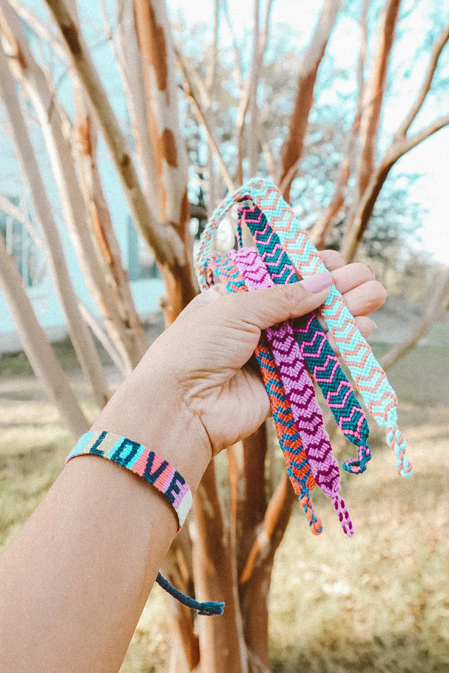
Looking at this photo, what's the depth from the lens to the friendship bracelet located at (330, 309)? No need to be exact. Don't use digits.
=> Twelve inches
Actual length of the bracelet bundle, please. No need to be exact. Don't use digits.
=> Six inches
